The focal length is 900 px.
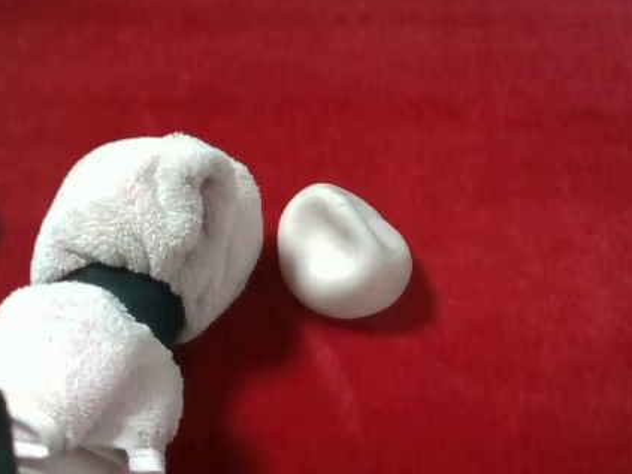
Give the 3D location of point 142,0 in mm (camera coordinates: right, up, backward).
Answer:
(-121, 164, -627)

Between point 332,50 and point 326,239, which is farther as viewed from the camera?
point 332,50

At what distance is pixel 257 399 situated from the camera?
0.428m

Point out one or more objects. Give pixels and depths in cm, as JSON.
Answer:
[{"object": "towel", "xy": [127, 332], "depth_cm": 35.4}]

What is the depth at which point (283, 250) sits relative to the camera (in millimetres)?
453

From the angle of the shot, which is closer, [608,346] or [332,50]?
[608,346]

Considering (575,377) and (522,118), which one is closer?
(575,377)

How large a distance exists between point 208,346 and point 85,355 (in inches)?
4.34

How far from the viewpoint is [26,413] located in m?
0.325

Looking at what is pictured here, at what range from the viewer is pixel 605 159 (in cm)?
52.3

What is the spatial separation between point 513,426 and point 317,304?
0.108 meters

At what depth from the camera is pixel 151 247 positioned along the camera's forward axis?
0.387 m

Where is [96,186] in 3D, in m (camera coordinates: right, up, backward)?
(-0.098, 0.023, -0.402)

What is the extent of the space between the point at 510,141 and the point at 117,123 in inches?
9.35

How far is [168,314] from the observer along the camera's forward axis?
39.7 cm

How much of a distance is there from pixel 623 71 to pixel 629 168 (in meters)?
0.087

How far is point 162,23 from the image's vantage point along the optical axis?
0.611m

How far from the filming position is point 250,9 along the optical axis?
61.9 cm
